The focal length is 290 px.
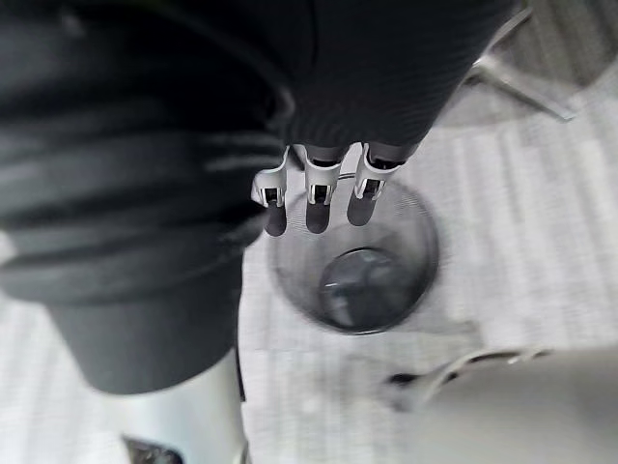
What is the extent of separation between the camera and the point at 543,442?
0.487 feet

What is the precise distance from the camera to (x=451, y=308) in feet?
1.764

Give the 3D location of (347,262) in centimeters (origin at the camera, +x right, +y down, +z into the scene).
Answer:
(9.6, 3.8, 59.4)

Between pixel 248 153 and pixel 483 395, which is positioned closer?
pixel 248 153

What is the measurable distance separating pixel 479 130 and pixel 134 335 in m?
0.758

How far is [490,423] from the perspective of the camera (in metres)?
0.176

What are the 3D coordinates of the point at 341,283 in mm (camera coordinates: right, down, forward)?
(82, 80, 583)

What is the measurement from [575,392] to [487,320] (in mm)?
422

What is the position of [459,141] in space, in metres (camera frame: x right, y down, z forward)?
(0.347, -0.224, 0.634)

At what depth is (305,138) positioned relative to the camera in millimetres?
74

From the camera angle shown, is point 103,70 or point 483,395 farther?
point 483,395

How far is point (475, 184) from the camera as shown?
0.596 metres

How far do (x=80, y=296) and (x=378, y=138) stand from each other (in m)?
0.074

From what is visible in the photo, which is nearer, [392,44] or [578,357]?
[392,44]

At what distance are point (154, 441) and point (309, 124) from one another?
78 mm

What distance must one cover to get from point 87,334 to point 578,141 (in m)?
0.809

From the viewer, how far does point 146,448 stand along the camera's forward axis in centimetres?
6.3

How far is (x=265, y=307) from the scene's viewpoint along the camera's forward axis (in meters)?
0.637

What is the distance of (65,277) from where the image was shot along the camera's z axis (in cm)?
4.8

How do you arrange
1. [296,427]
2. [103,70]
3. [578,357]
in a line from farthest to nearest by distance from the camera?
[296,427]
[578,357]
[103,70]

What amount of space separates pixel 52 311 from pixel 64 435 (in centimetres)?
94.8

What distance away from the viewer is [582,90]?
1.929 feet

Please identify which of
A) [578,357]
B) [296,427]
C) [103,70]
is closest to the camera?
[103,70]
